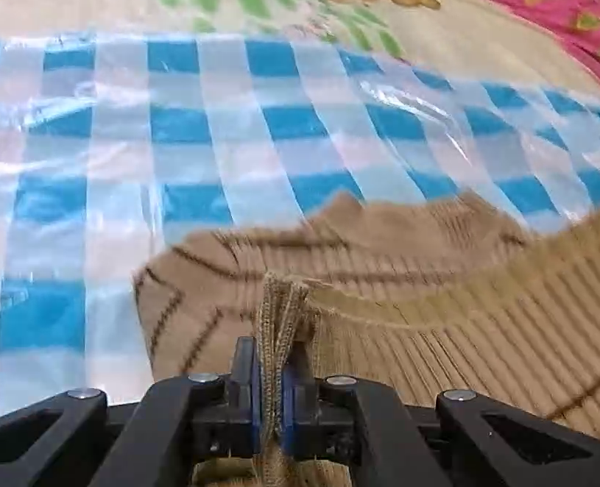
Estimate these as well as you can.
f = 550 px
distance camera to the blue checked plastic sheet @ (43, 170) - 397 millimetres.
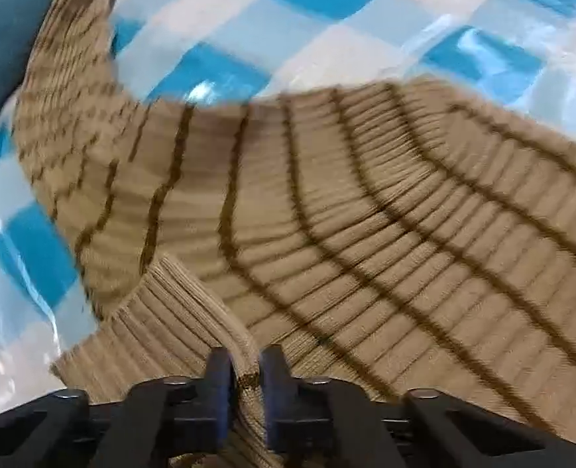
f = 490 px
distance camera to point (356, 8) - 276 millimetres.
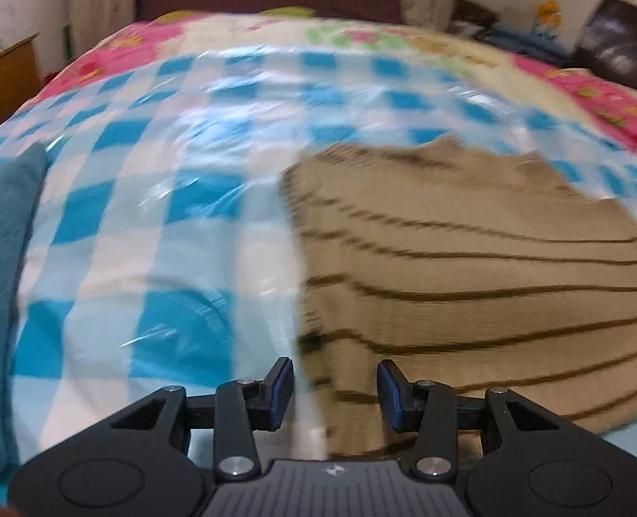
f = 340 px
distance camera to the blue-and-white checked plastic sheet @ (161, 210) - 219 millimetres.
